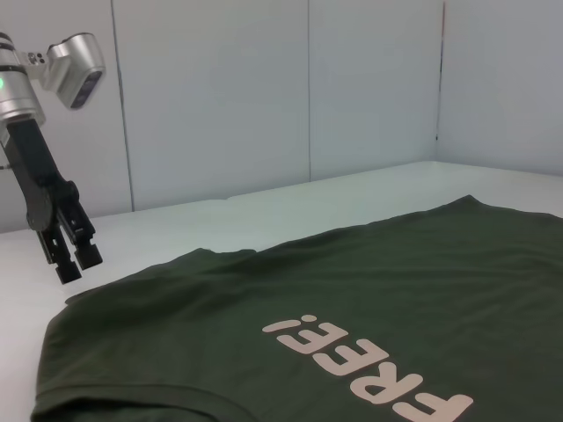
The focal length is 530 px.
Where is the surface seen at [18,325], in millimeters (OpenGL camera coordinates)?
(-239, -100, -481)

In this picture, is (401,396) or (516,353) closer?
(401,396)

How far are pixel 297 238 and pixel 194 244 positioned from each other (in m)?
0.137

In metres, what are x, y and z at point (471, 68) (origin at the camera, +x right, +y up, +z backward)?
(0.423, 0.334, -1.234)

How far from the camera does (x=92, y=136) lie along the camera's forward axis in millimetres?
863

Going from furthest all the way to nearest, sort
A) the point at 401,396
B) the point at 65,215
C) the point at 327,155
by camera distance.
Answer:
the point at 327,155
the point at 65,215
the point at 401,396

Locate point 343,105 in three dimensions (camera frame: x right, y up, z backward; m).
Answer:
(0.123, 0.235, -1.154)

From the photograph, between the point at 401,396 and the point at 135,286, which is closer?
the point at 401,396

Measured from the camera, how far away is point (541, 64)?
3.591ft

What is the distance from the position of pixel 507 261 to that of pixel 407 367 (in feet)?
0.888

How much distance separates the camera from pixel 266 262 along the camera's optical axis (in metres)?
0.588

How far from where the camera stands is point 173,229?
0.782 metres

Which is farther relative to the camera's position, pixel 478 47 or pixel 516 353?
pixel 478 47

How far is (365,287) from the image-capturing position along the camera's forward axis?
0.533 meters

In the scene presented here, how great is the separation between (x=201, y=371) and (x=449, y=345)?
190mm

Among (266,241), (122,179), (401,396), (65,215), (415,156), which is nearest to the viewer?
(401,396)

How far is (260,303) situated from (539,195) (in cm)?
64.0

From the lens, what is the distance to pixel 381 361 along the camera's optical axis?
0.394m

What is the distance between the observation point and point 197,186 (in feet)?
3.233

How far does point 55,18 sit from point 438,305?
690mm

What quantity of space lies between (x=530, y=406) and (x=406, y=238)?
0.369m

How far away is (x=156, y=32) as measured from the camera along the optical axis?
0.894 metres

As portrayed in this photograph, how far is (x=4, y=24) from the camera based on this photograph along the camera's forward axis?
2.517 feet
